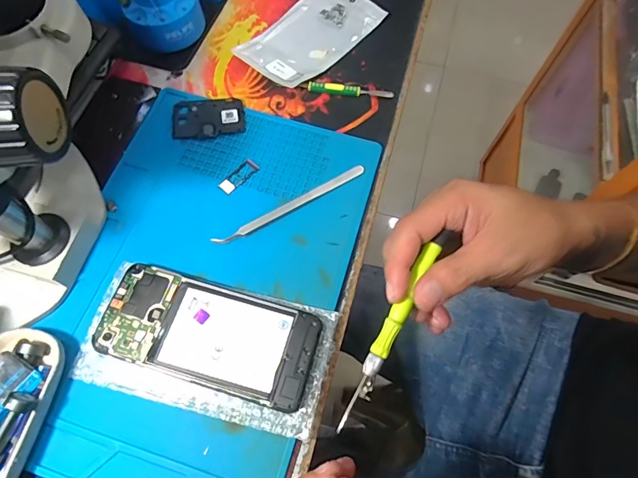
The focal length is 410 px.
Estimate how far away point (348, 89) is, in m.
0.419
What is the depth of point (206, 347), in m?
0.306
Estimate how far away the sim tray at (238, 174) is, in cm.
37.9
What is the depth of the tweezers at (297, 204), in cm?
36.7
